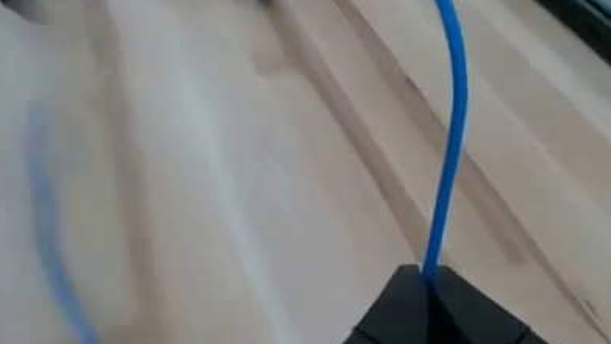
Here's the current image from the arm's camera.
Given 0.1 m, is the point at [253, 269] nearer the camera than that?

no

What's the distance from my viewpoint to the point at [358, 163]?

0.267 m or so.

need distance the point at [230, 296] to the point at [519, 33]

approx 0.275 m

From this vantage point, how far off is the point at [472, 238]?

Somewhere near 0.234 m.

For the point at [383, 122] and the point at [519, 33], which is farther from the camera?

The point at [519, 33] is further away.

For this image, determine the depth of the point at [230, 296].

About 0.217 m from the camera.

